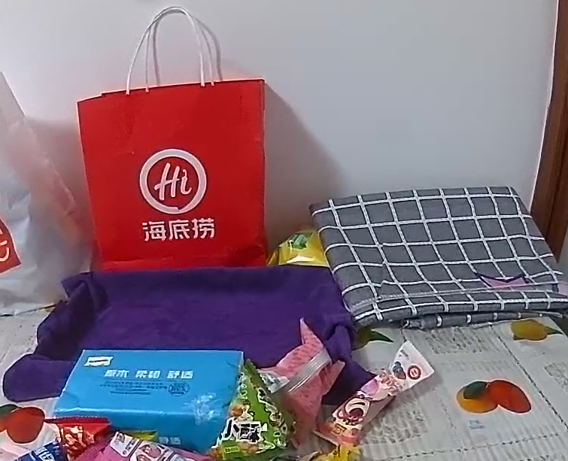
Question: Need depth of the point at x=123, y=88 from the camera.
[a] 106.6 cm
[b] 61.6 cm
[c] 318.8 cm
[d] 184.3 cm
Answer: [b]

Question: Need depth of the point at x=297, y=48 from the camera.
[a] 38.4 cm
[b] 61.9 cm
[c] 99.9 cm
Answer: [b]

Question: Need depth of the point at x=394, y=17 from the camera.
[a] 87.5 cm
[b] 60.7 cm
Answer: [b]

